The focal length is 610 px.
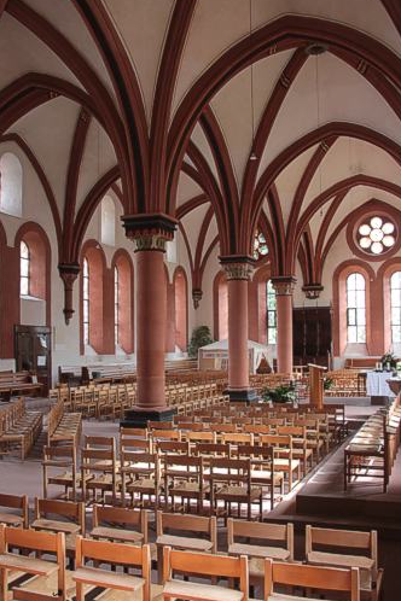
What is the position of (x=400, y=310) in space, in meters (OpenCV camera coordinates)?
(11.26, 0.58, 34.35)

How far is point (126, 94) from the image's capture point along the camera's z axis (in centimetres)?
1381

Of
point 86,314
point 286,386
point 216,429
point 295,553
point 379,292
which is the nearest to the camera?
point 295,553

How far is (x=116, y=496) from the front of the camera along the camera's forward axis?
866cm

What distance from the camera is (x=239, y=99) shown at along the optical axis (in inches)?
712

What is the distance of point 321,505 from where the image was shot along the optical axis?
25.0 ft

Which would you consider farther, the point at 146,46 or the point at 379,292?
the point at 379,292

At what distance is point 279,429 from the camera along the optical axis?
9.52 meters

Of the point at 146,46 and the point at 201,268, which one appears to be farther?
the point at 201,268

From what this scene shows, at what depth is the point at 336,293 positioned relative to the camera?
3532 centimetres

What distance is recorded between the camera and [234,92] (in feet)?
58.6

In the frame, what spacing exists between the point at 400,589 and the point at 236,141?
51.8 feet

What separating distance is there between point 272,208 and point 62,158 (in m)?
8.75

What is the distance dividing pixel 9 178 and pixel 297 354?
19181mm

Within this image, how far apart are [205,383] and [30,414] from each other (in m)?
9.03

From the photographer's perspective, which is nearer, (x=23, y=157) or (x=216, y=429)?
(x=216, y=429)

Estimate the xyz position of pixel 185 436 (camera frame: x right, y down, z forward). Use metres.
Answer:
(-0.24, 2.18, 9.72)

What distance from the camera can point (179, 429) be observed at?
33.6ft

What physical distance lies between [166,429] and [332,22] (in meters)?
10.4

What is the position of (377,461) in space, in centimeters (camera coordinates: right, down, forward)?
(299, 273, 1024)

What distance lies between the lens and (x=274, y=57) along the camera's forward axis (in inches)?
672

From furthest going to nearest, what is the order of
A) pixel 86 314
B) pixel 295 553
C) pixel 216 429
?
1. pixel 86 314
2. pixel 216 429
3. pixel 295 553

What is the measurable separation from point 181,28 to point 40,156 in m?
11.6
